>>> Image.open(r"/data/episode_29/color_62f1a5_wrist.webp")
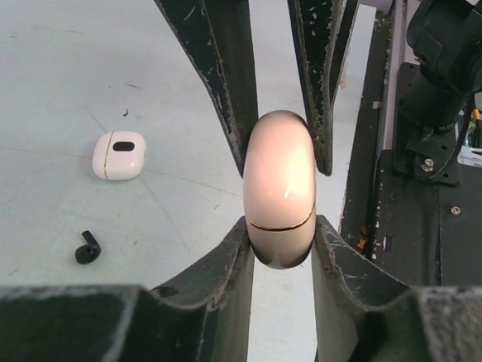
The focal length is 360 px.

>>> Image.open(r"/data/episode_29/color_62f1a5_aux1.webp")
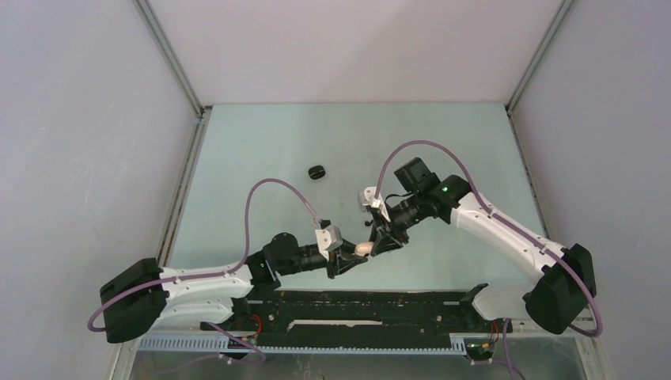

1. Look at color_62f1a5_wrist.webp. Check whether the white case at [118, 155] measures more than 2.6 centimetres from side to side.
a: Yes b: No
a
